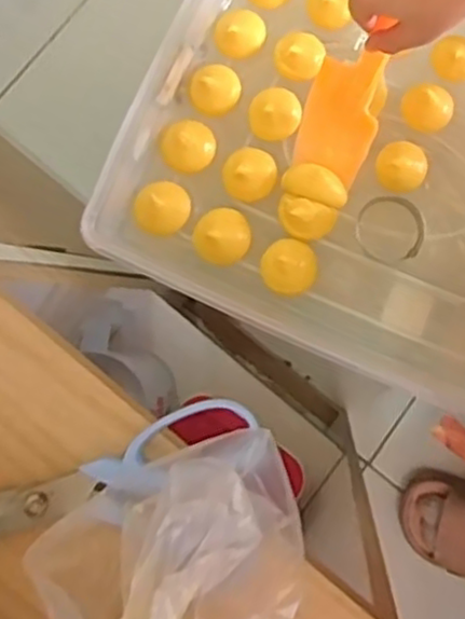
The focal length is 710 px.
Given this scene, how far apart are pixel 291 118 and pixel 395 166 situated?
88mm

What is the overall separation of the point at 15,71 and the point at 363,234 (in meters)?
0.798

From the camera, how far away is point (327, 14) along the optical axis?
0.523m

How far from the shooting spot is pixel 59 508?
1.241 ft

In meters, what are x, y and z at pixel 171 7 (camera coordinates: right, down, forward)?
(-0.103, -0.494, 1.111)

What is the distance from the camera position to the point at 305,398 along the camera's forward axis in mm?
799

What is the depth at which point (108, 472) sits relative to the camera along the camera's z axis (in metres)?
0.379

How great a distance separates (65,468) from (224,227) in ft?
0.714

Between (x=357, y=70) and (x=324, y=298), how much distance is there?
6.81 inches

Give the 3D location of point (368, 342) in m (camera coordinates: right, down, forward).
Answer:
(0.103, 0.022, 0.543)

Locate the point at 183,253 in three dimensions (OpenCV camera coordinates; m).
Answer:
(-0.036, -0.046, 0.559)

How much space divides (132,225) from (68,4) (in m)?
0.737

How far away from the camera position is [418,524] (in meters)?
1.036

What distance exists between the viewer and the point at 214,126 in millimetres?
550

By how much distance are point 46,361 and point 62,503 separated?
0.222 feet

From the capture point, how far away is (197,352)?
0.780 meters

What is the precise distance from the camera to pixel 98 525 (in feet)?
1.231

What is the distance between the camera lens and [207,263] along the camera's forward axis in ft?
1.837
